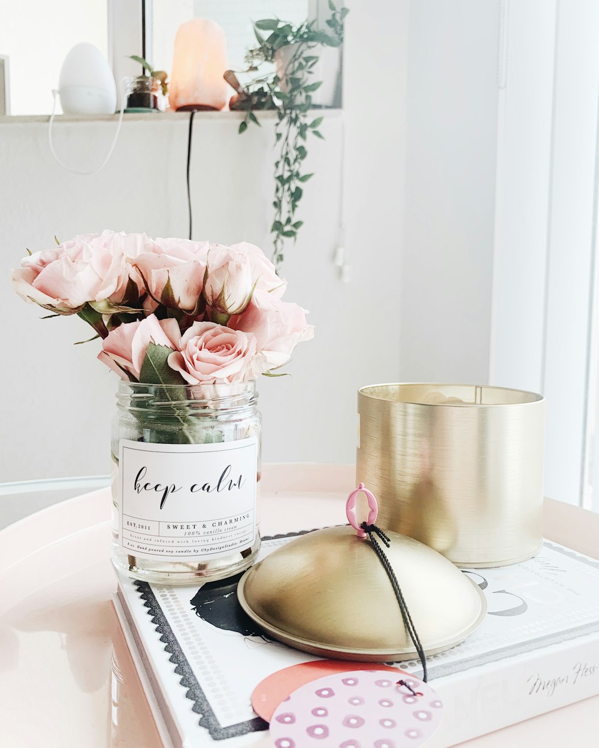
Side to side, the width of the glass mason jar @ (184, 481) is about eight centimetres.
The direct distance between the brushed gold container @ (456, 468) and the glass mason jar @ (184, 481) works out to sixteen centimetres.
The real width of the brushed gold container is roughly eleven centimetres.
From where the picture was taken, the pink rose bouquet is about fifty-one centimetres away.
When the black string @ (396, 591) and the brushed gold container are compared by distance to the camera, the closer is the black string.
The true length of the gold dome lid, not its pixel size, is thirteen centimetres.
